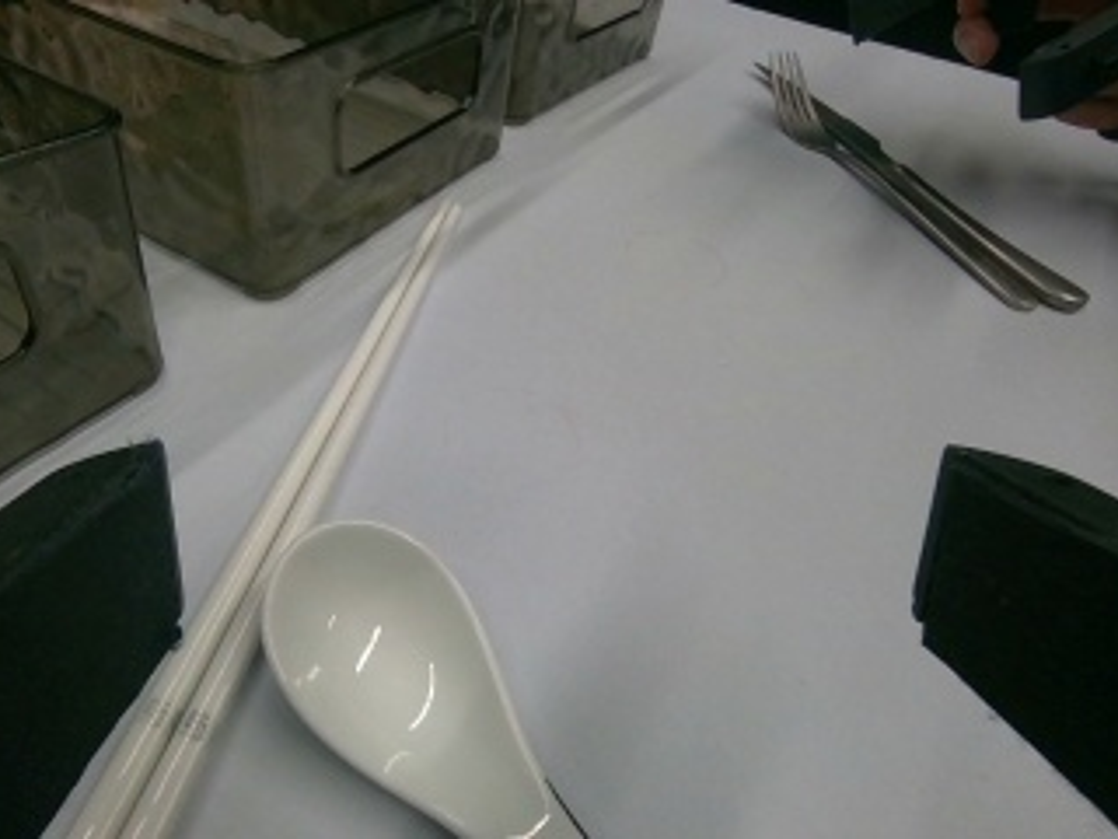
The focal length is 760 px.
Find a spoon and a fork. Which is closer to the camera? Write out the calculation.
Spoon: pixel (379, 655), depth ~ 16.2 cm
Fork: pixel (801, 124), depth ~ 38.5 cm
Compare the depths: 16.2 < 38.5
Closer: spoon
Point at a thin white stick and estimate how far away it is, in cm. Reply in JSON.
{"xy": [155, 721], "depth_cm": 15.4}
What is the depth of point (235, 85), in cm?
19.9
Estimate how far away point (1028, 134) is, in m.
0.424
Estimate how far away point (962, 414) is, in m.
0.250
